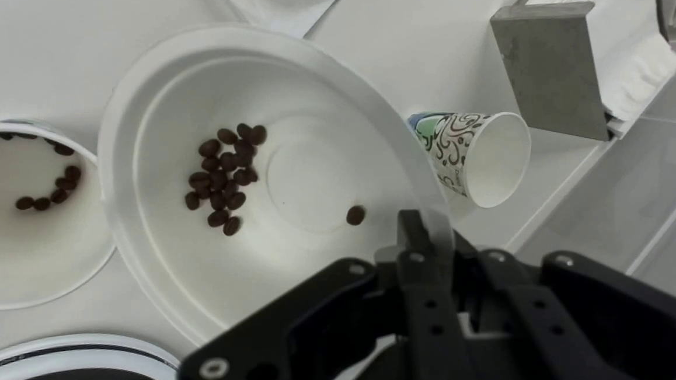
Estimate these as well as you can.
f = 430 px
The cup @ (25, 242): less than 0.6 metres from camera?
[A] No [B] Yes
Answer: B
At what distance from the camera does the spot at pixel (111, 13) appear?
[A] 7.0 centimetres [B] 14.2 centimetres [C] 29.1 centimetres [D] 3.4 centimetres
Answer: C
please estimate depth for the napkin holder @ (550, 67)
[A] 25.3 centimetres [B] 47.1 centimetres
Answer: B
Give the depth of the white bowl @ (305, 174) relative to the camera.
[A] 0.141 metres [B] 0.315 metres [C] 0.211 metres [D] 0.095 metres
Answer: C
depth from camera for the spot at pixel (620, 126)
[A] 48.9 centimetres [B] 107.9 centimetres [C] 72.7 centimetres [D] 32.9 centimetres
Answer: A
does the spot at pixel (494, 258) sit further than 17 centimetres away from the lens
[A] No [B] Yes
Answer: A
